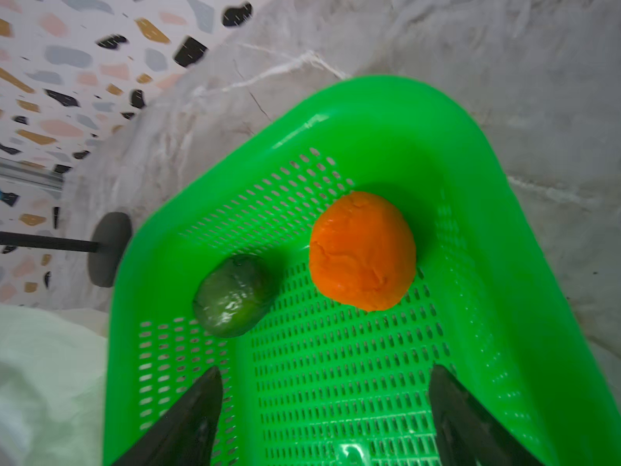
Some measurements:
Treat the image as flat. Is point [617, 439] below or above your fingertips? below
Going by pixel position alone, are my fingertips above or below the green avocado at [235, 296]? below
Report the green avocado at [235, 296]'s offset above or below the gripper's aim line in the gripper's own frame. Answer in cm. down by 4.3 centimeters
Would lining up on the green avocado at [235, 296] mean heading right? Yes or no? no
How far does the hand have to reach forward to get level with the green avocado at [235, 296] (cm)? 9.5 centimeters
